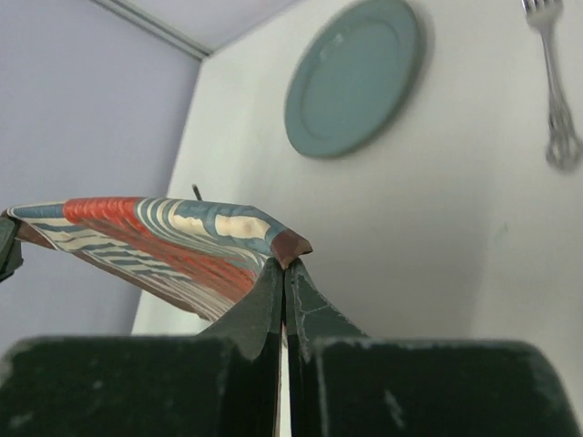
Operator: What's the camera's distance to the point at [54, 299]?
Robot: 79.3 centimetres
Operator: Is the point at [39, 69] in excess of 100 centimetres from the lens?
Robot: no
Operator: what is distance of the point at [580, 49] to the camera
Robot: 31.8 centimetres
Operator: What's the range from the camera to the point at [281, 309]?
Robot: 9.5 centimetres
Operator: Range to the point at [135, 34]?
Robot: 87.4 centimetres
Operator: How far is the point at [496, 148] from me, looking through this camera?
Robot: 34.8 centimetres
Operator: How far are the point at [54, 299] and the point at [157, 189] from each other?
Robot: 31.3 centimetres
